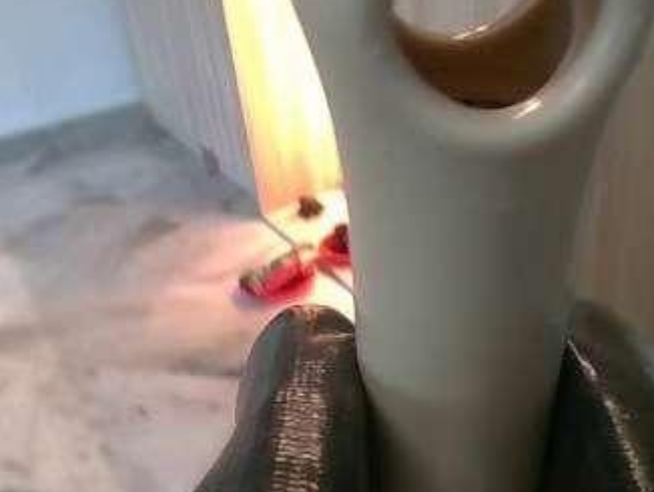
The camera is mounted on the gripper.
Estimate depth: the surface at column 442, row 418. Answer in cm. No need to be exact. 7cm.
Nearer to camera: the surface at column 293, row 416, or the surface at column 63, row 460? The surface at column 293, row 416.
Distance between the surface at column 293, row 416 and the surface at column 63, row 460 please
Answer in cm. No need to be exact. 127cm.
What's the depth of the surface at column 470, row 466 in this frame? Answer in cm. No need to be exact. 8cm.
